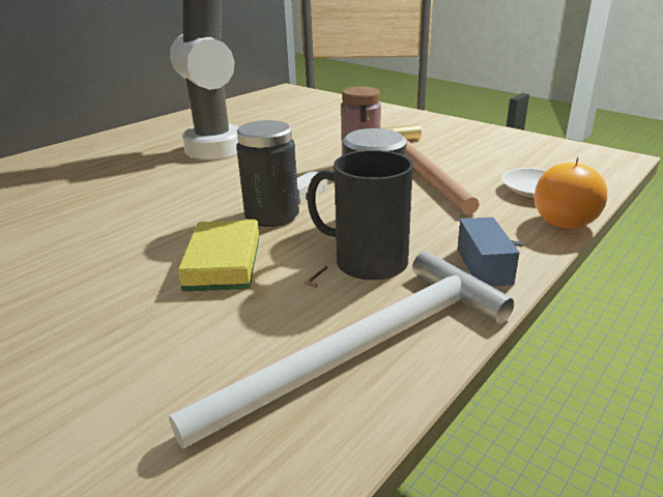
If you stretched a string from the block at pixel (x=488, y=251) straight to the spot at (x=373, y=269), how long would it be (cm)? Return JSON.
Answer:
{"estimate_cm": 11.8}
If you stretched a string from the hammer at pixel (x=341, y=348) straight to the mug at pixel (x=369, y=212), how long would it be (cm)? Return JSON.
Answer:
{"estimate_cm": 14.8}
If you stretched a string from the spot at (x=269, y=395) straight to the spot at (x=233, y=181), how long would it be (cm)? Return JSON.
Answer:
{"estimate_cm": 46.0}
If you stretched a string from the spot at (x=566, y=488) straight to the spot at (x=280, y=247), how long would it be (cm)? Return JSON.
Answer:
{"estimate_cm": 86.9}
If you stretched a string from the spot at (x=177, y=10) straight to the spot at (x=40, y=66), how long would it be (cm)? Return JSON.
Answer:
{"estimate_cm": 28.3}
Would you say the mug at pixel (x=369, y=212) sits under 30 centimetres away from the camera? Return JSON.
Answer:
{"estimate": false}
